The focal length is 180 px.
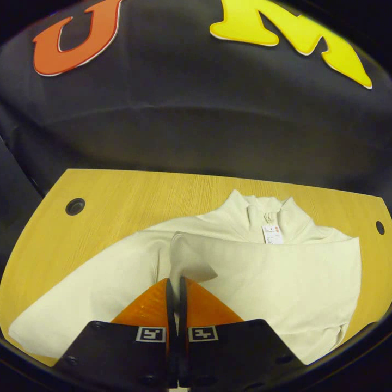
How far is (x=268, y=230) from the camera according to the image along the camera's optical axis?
31.0 cm

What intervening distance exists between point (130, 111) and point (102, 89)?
0.09m

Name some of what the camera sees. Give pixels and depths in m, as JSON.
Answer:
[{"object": "wooden table", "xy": [132, 196], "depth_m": 0.380}, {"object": "cream long-sleeved garment", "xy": [289, 273], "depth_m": 0.247}]

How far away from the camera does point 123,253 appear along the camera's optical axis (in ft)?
0.88

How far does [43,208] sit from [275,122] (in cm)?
62.4

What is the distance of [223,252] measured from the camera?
0.915ft

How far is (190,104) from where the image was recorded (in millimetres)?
299

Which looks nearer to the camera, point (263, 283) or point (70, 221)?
point (263, 283)

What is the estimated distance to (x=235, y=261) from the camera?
26.7cm

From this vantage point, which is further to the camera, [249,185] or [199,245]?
[249,185]

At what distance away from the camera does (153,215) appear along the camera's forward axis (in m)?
0.34

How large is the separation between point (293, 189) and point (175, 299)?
1.389ft

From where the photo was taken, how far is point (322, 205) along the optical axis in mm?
376

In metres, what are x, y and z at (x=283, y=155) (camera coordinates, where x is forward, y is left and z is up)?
(0.373, -0.213, 0.111)

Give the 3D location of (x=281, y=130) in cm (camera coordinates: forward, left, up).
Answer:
(32.2, -19.0, 15.9)

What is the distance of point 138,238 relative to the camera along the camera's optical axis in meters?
0.29

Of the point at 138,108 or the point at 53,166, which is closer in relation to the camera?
the point at 138,108

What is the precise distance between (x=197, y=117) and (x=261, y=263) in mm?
336
